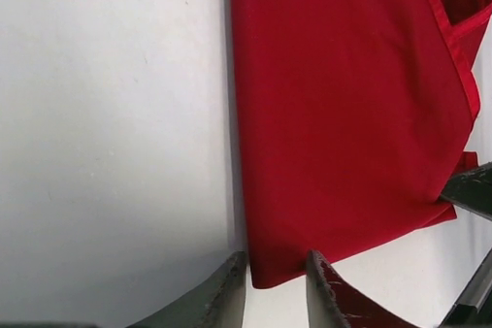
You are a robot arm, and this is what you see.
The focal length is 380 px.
### so is the cloth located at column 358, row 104 left of the tool tip or what
Write 1 for yes and 0 for no.
0

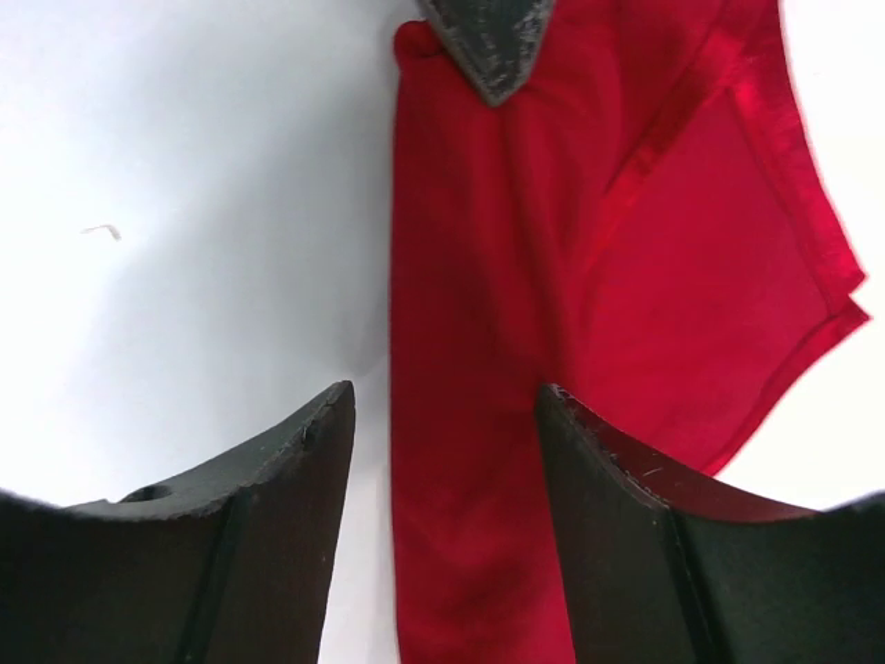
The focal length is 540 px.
### so is the cloth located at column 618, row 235 left of the tool tip or what
Write 1 for yes and 0 for no.
0

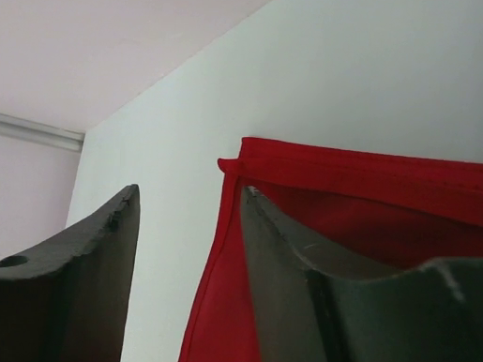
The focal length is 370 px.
### so is the cloth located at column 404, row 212 left of the tool tip or what
Write 1 for yes and 0 for no.
0

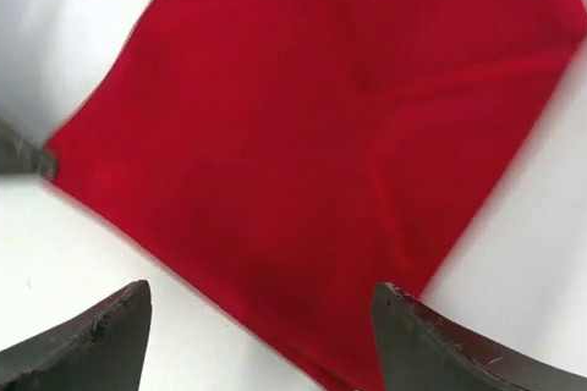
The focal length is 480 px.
### so is the cloth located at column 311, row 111 left of the tool tip or what
Write 1 for yes and 0 for no.
0

